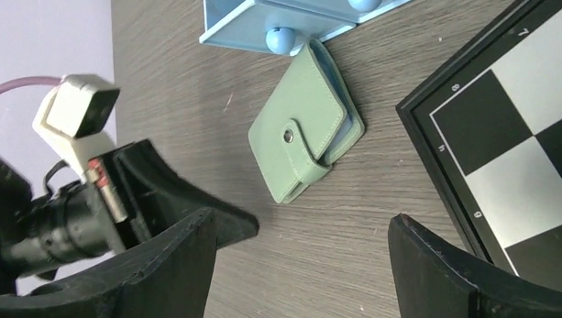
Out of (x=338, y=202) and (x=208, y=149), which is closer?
(x=338, y=202)

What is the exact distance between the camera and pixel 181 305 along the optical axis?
10.6 cm

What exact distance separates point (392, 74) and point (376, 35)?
2.9cm

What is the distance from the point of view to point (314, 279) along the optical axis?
0.984 feet

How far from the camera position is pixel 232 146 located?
1.305 feet

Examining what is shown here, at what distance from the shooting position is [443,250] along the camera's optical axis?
9.7 cm

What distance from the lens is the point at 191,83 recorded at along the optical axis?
472mm

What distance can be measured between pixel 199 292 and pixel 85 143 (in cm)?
22.2

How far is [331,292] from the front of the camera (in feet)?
0.934

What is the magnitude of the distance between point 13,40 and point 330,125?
2.299 ft

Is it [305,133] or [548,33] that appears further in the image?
[305,133]

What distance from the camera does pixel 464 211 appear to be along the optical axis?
17.7cm

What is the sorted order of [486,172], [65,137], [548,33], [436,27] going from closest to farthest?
[548,33]
[486,172]
[436,27]
[65,137]

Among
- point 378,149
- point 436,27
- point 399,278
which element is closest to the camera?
point 399,278

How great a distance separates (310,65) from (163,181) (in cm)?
14.6

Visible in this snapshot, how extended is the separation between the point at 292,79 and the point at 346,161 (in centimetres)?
6.9

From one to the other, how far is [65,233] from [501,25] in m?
0.318

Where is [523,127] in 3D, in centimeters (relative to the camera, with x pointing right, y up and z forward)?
(9.9, 1.3, 15.5)

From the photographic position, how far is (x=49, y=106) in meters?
0.289

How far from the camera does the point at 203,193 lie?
0.328 metres

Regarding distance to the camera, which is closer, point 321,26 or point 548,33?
point 548,33

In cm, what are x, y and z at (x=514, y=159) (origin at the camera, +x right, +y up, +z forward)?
(9.8, 0.0, 15.8)

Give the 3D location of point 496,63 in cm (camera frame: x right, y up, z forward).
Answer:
(9.2, 4.1, 16.4)
